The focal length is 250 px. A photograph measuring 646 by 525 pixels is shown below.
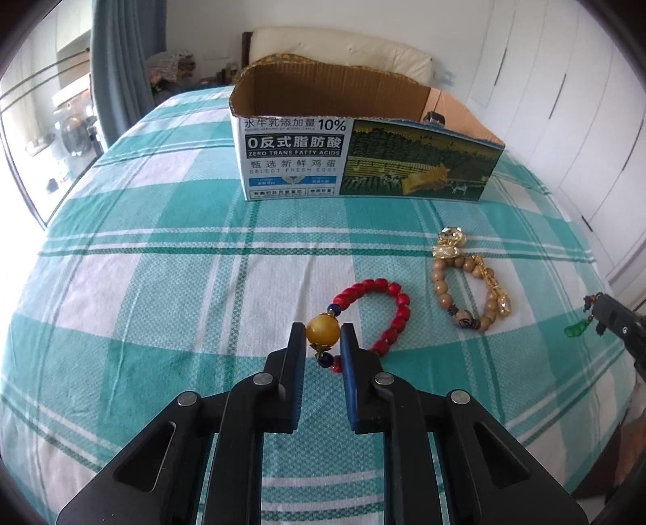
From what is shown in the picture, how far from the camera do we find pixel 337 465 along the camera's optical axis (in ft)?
0.328

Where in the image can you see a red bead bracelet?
(397,321)

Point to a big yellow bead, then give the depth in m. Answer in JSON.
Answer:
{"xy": [322, 337], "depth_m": 0.115}

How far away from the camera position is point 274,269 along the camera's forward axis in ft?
0.563

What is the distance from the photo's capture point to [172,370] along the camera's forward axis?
0.119 meters

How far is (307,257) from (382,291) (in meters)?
0.059

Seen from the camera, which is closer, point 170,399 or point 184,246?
point 170,399

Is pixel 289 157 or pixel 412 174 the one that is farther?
pixel 412 174

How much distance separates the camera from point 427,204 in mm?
241

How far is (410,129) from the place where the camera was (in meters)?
0.175

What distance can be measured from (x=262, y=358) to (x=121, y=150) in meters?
0.403

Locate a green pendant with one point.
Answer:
(575, 330)

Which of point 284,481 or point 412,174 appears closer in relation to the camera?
point 284,481

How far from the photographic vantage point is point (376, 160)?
199 mm

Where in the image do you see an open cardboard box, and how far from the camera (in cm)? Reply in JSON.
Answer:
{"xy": [363, 162], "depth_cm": 19.9}

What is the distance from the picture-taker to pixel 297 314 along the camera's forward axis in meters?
0.152

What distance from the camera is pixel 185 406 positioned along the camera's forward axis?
0.197 ft

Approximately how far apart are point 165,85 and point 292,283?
88.64 inches

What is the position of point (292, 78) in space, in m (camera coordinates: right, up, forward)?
(-0.039, 0.262, 0.273)

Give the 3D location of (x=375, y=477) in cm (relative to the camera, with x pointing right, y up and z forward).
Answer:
(2.9, -11.3, 9.6)

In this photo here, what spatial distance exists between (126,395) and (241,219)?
6.34 inches
